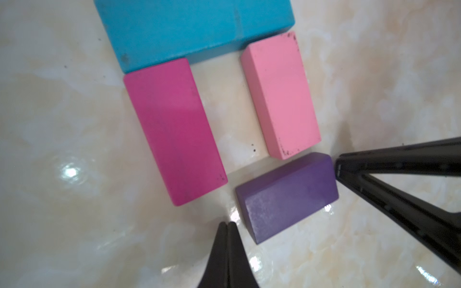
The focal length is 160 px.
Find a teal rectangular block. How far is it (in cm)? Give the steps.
Position in the image: (157, 31)
Endpoints: (108, 36), (268, 36)
Size in pixels = 268 - 108 = 160 px
True size ≈ 7.5 cm
Distance = focal length × true size / size in pixels = 160 × 7.5 / 160 = 7.5 cm
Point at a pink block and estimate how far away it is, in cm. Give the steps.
Position in the image: (160, 86)
Endpoints: (147, 141), (207, 121)
Size in pixels = √((207 - 147)² + (141 - 121)²) = 63 px
True size ≈ 2.8 cm
Distance = focal length × true size / size in pixels = 160 × 2.8 / 63 = 7.1 cm
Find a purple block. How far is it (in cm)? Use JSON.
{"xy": [281, 197], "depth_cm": 8.7}
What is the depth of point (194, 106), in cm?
7.6
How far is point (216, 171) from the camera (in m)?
0.081
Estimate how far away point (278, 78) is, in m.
0.085
